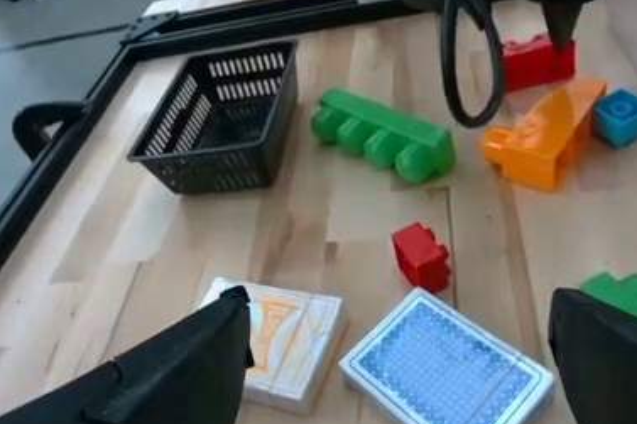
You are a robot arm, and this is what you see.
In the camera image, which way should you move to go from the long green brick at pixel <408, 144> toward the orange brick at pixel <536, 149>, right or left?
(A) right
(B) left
A
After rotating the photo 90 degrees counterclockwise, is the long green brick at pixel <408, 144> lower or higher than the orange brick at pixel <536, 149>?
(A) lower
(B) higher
A
